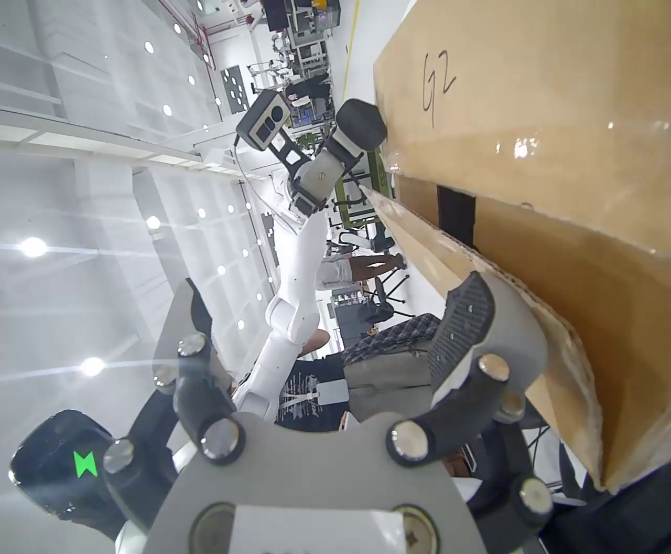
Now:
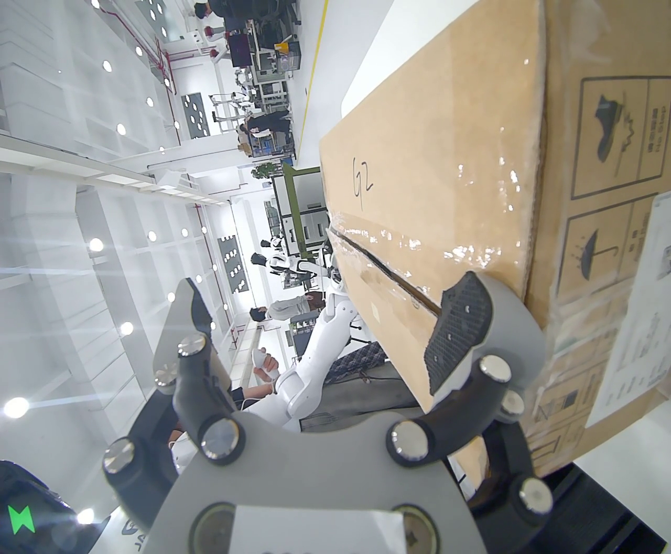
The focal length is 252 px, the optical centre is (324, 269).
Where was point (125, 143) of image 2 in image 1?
[171, 124]
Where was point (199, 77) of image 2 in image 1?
[237, 49]
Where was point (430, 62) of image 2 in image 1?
out of view
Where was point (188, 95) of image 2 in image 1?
[227, 69]
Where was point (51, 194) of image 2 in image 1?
[110, 176]
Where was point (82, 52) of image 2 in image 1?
[124, 34]
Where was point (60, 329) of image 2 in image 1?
[128, 298]
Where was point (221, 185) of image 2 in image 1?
[262, 160]
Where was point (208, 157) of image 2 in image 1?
hidden
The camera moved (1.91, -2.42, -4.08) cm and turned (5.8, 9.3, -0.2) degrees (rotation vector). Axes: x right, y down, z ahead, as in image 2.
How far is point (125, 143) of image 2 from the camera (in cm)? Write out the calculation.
Match in image 1: (171, 124)
Lens distortion: too large to triangulate
Depth by eye: about 451.6 cm
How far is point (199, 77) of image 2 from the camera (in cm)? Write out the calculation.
Match in image 1: (237, 49)
Lens distortion: too large to triangulate
Depth by eye: about 550.9 cm
